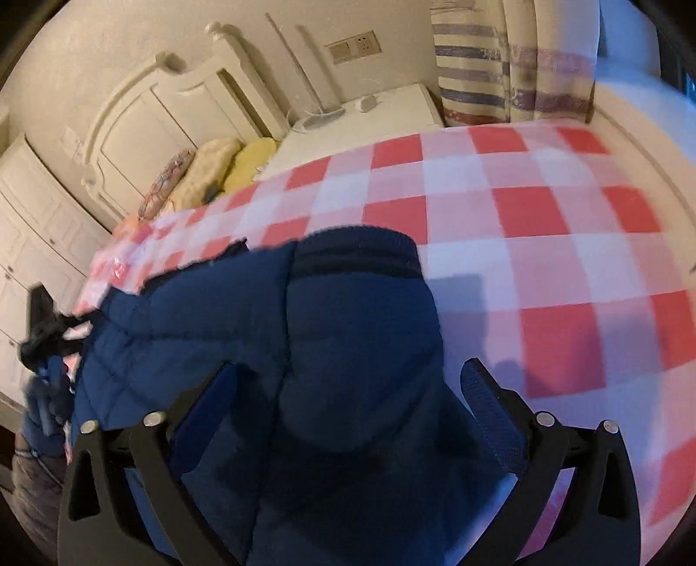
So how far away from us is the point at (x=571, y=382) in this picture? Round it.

11cm

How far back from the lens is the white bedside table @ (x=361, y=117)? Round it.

69cm

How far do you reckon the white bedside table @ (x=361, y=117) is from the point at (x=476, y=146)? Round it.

59cm

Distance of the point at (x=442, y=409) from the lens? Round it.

12cm

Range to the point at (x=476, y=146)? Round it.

23cm

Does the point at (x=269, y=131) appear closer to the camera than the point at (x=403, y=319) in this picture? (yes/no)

No

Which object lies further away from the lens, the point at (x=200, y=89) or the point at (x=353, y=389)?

The point at (x=200, y=89)

